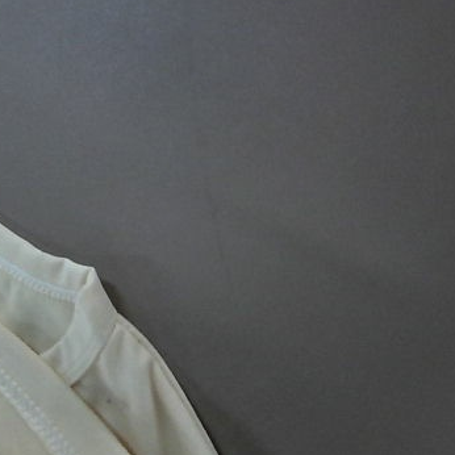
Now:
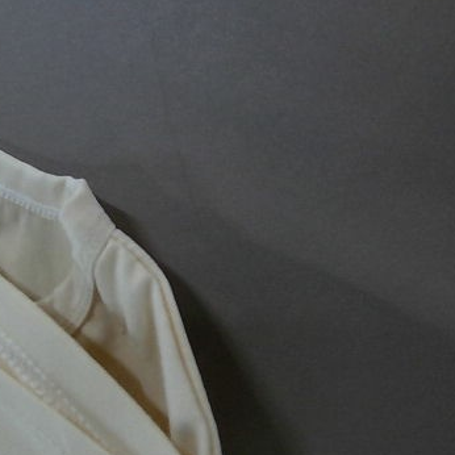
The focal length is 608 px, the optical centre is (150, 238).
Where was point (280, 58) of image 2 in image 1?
[320, 164]
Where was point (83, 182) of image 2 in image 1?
moved
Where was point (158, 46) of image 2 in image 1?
[205, 138]
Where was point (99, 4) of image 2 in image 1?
[148, 90]
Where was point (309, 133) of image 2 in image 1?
[343, 235]
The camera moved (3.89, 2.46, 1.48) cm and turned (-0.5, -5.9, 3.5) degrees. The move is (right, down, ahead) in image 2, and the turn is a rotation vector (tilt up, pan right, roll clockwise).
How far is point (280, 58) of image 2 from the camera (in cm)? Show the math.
In image 1: (320, 164)
Lens distortion: small
Corrected for the turn = (320, 164) rotated by (0.5, 5.9, -3.5) degrees = (385, 143)
Disparity in x = 385 - 280 = 105 px
Pixels from centre = 385 - 150 = 235 px
Depth = (focal length * move right - pixels from centre * move ahead) / disparity = (608 * 3.89 - 235 * 1.48) / 105 = (2365.12 - 347.8) / 105 = 2017.32 / 105 = 19.2 cm
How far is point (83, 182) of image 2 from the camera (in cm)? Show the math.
In image 1: it moved, so can't triangulate
Estimated depth: about 21.2 cm
